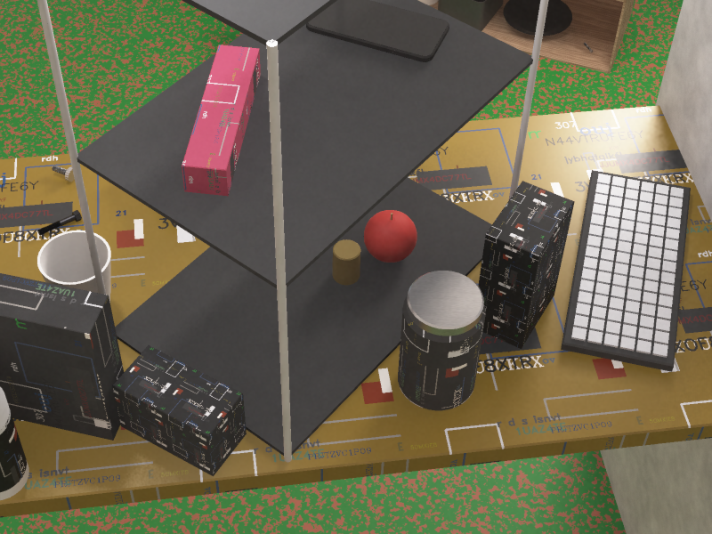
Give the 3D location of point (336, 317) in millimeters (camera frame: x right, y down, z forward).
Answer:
(-23, 60, 1495)

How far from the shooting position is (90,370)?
1.286m

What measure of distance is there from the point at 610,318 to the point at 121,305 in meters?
0.586

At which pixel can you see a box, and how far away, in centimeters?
(522, 262), 137.1 centimeters

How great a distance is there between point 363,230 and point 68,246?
1.209 ft

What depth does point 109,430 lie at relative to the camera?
1.366 meters

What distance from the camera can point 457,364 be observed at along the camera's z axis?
1348mm

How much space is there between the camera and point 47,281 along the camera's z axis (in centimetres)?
141.8

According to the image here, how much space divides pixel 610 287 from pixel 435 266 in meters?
0.215

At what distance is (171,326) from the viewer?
148.1 cm

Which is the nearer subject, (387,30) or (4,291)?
(4,291)

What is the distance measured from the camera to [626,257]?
155.2 centimetres

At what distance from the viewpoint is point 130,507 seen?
212.0 cm

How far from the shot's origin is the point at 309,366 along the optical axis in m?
1.447

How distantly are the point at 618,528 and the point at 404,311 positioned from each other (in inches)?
37.44

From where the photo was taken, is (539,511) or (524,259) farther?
(539,511)

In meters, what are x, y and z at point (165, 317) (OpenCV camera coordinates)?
(-0.226, 0.060, 1.490)

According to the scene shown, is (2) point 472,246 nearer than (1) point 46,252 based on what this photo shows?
No
